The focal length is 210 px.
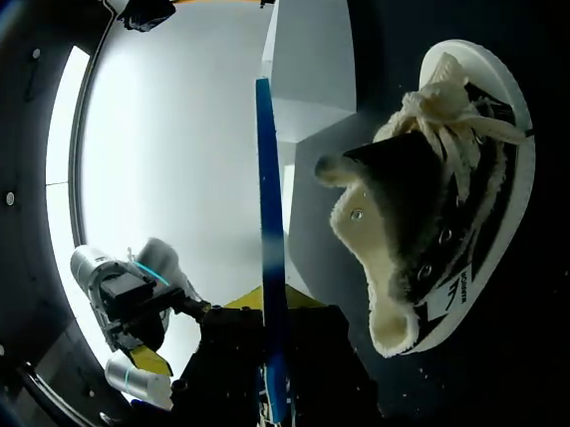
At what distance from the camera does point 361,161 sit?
0.237 ft

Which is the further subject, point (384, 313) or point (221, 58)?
point (221, 58)

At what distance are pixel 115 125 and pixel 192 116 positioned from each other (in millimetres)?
714

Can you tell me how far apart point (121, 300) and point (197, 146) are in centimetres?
138.5

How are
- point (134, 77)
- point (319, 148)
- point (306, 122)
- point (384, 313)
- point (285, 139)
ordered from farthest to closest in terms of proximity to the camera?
point (134, 77) > point (285, 139) > point (319, 148) > point (306, 122) > point (384, 313)

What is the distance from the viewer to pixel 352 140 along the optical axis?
31.4 cm

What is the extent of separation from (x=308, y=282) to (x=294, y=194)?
0.29 m

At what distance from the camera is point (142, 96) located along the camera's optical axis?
3.845 feet

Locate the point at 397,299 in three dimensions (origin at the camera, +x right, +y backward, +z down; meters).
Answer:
(0.050, -0.079, 0.038)

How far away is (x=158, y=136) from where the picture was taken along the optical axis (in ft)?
4.21

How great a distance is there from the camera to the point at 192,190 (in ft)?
4.66

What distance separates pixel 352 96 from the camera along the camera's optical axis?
0.945 feet

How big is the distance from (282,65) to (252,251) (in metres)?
1.46

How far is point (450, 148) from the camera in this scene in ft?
0.23

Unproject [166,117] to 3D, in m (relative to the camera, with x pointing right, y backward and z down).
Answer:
(-0.866, -1.263, -0.710)

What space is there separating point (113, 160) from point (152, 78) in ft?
2.42

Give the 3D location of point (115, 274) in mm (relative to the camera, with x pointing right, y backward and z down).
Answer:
(-245, -222, 89)

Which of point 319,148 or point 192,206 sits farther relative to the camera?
point 192,206

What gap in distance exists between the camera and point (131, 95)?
114.6 centimetres

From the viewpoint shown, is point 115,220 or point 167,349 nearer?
point 115,220

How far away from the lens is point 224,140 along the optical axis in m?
1.39

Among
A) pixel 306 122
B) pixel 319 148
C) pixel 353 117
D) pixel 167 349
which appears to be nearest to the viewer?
pixel 353 117

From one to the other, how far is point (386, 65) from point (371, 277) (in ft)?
0.86
